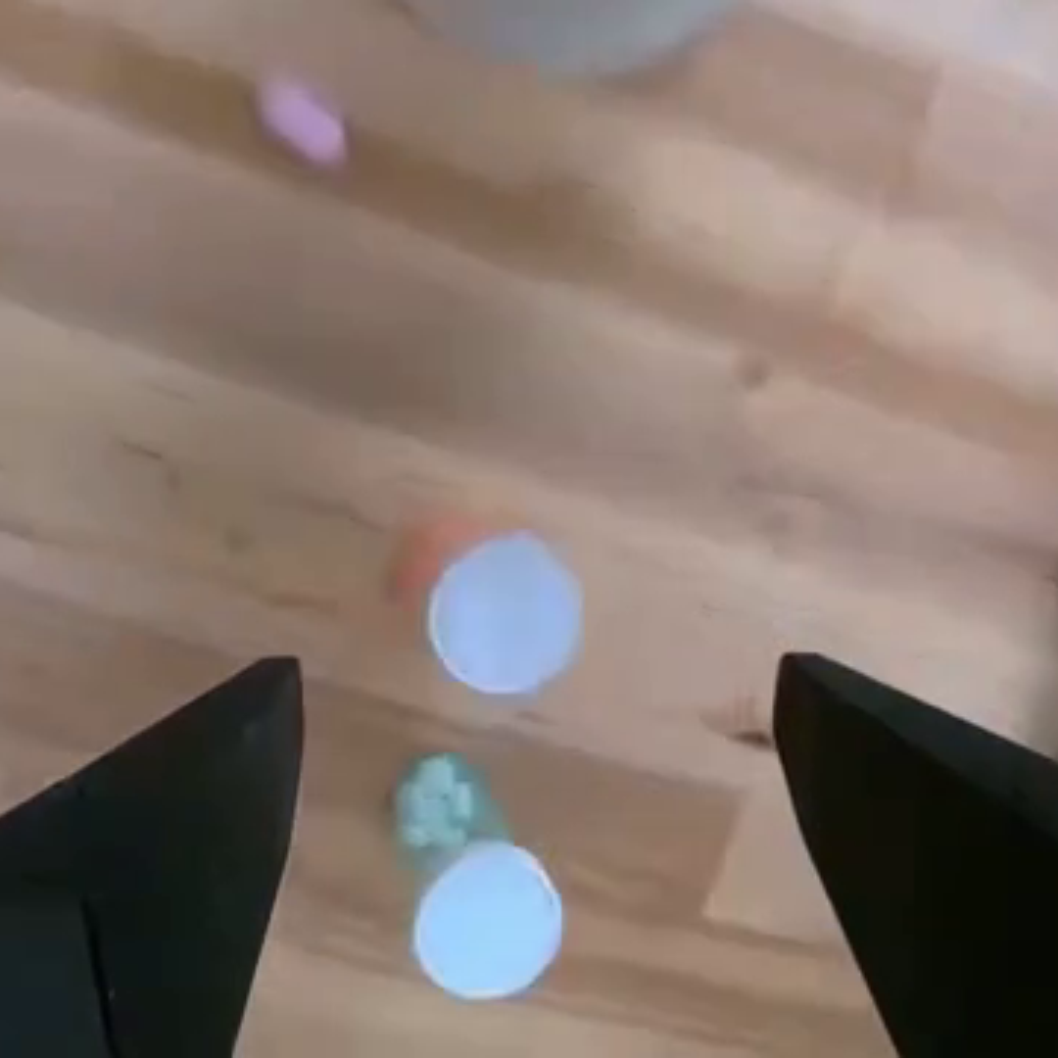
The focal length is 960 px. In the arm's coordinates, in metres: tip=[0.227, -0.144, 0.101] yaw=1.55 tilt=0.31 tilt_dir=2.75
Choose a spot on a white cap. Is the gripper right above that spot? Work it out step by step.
White cap: at (498, 621)
Going straight down, the gripper lands at: (452, 573)
Error right in the image ≈ 0.008 m
Error up in the image ≈ -0.008 m
Image right, in the arm's axes = (cos(yaw), sin(yaw)) = (cos(1.55), sin(1.55)) = (0.021, 1.000)
Image up, in the arm's axes = (-sin(yaw), cos(yaw)) = (-1.000, 0.021)
Move = error right * image right + error up * image up = 0.008 * (0.021, 1.000) + (-0.008) * (-1.000, 0.021) = (0.008, 0.008) m
New position = tip + move = (0.227, -0.144) + (0.008, 0.008) = (0.235, -0.136) m
Length of the move = sqrt(0.008^2 + 0.008^2) = 0.011 m
Lined up (within 0.02 m)? 0.011 < 0.02, so yes
